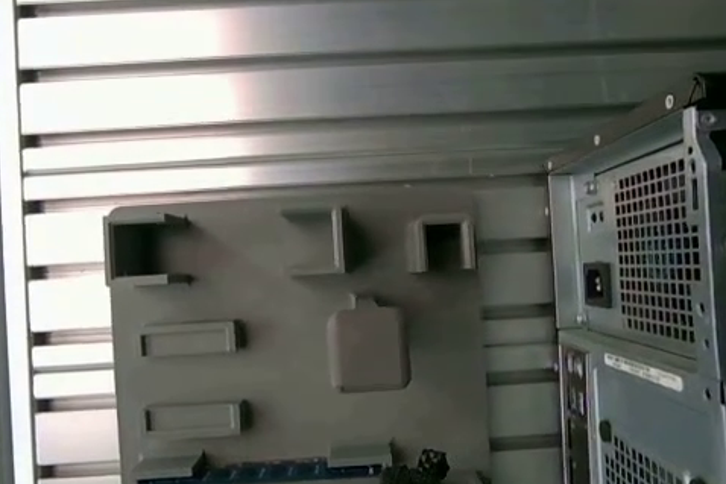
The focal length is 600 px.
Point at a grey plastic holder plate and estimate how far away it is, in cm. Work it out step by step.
Position in the image: (246, 301)
Edge pixels: (116, 384), (483, 358)
Size in the image = sqrt((483 - 116)^2 + (384 - 358)^2) = 368 px
Physical size ≈ 21.7 cm
Distance from the camera = focal length * physical size / size in the image = 600 * 21.7 / 368 = 35.4 cm
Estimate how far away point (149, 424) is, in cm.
34.4
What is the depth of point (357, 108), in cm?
36.4
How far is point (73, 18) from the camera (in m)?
0.363
